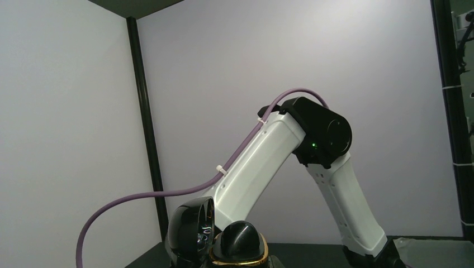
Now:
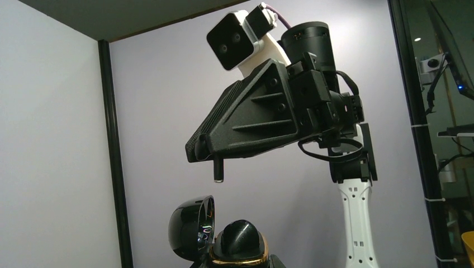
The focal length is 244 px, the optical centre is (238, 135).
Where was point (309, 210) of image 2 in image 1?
hidden
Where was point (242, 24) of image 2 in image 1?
moved
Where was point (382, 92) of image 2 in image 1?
[411, 53]
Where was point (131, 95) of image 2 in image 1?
[159, 69]
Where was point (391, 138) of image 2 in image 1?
[419, 101]
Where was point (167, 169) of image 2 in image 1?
[195, 138]
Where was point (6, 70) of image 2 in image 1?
[52, 50]
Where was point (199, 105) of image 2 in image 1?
[222, 75]
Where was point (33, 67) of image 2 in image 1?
[73, 46]
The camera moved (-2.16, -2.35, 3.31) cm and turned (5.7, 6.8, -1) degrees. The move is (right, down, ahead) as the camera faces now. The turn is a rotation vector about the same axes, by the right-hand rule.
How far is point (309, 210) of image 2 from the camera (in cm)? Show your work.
Match in image 1: hidden, so can't triangulate
Estimated depth ≈ 75.1 cm
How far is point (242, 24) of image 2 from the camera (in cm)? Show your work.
Match in image 1: it moved, so can't triangulate
Estimated depth ≈ 21.3 cm
